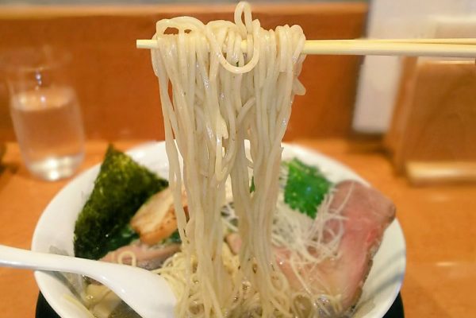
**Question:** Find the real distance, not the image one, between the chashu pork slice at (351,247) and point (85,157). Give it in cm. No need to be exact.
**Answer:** The straight-line distance between the chashu pork slice at (351,247) and point (85,157) is 20cm.

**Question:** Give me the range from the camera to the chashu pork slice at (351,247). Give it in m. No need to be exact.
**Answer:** The z-distance from the camera to the chashu pork slice at (351,247) is 0.40m.

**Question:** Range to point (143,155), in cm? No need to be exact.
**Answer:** The depth of point (143,155) is 45cm.

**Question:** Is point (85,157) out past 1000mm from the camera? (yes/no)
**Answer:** no

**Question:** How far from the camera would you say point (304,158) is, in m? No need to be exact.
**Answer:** The camera is separated from point (304,158) by 0.46m.

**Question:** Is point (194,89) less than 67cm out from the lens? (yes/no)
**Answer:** yes

